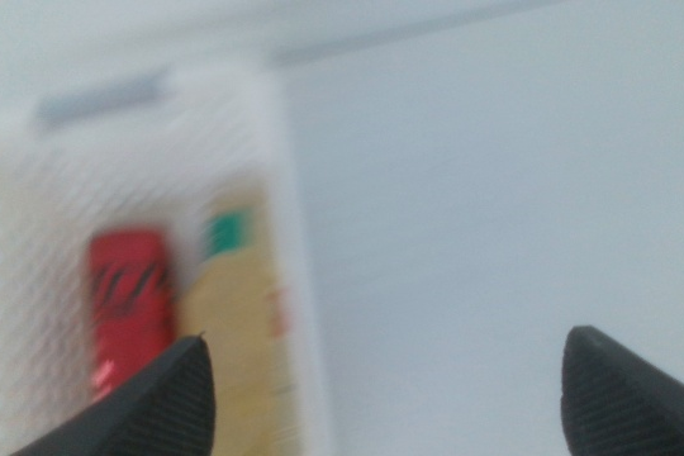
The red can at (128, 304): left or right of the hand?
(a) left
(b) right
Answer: (a) left
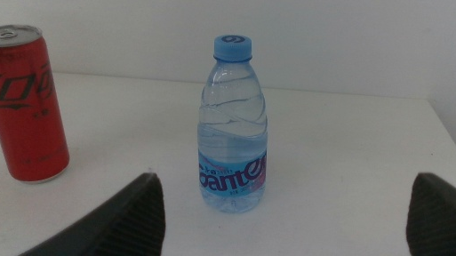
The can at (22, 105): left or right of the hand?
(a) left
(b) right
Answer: (a) left
